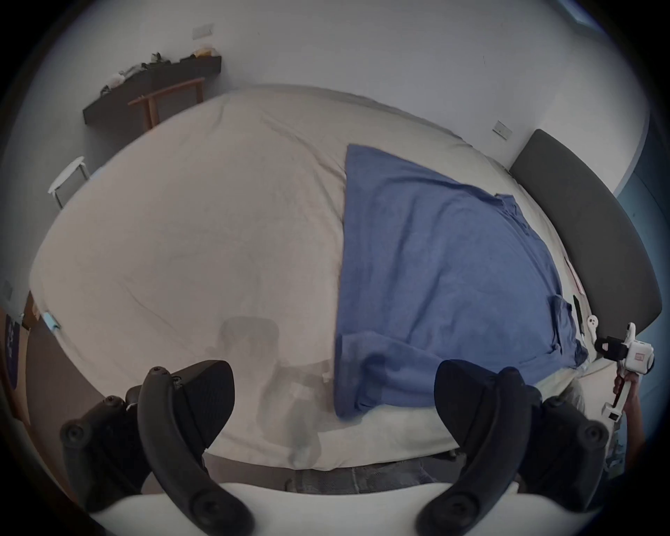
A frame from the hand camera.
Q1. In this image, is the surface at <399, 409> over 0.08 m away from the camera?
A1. yes

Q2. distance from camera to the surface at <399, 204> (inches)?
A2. 12.5 in

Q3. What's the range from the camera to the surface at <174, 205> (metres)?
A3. 0.229 m

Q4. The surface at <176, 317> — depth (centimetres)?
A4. 15.8 cm

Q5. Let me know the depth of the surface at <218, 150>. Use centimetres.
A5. 32.4 cm

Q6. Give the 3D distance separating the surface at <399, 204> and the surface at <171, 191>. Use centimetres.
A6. 39.3 cm

